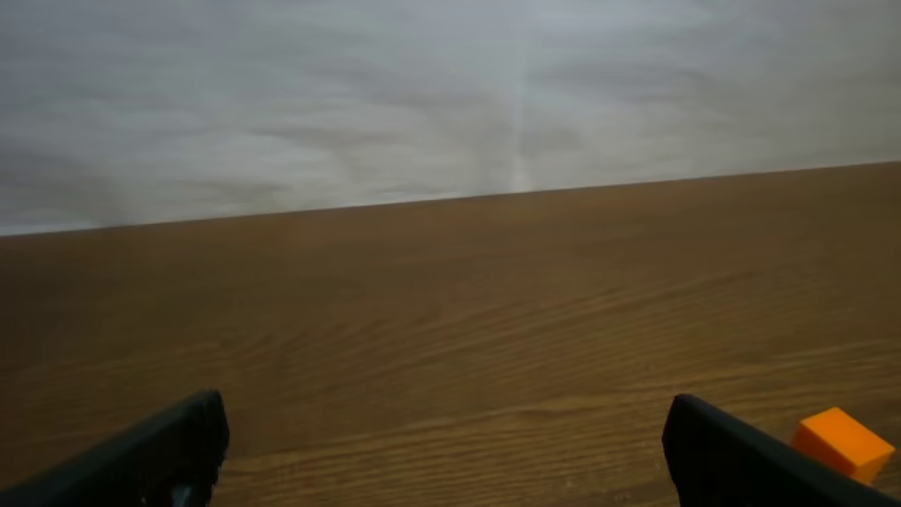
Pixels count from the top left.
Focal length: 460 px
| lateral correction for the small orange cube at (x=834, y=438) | right |
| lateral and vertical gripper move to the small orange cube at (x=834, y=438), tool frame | 18.5 cm to the right, 10.4 cm down |
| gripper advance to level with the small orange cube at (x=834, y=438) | 9.8 cm |
